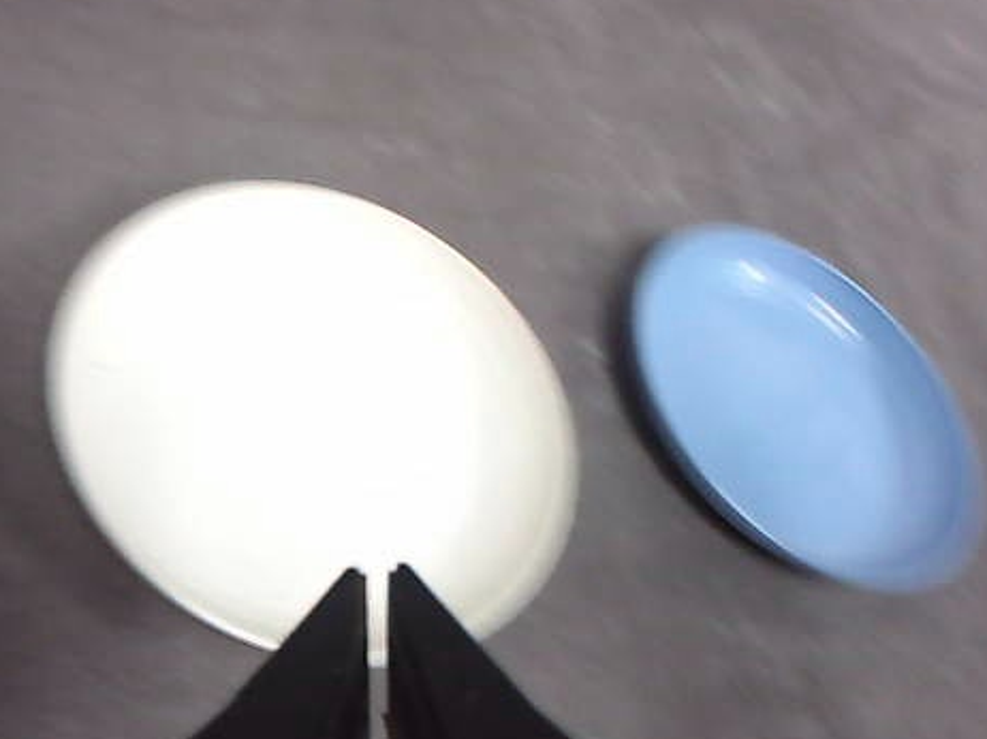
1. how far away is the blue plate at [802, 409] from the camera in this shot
49.7 cm
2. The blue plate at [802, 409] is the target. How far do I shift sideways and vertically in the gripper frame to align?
Right 21.5 cm, down 12.6 cm
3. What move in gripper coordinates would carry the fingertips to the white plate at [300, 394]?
Left 3.3 cm, down 7.6 cm, forward 25.1 cm
